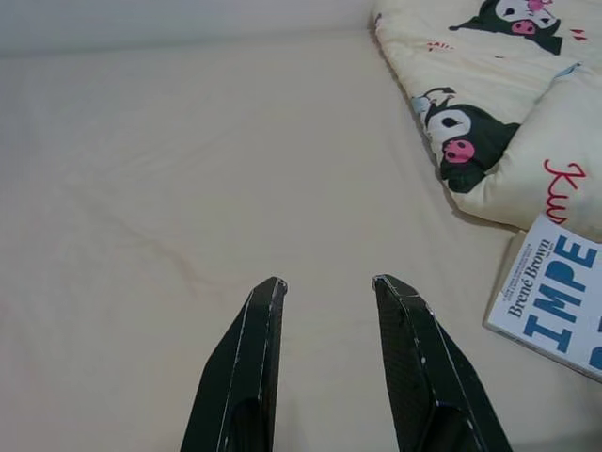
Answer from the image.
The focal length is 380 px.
**Question:** Who is nearer to the camera, point (237,330) or point (501,255)? Answer in a sentence.
**Answer:** That would be point (237,330).

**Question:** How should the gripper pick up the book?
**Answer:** Grip it firmly by its edges

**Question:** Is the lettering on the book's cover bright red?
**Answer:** No, the large lettering is blue and the author's name is dark.

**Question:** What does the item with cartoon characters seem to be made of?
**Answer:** Soft, padded fabric

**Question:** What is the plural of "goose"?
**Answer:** Geese

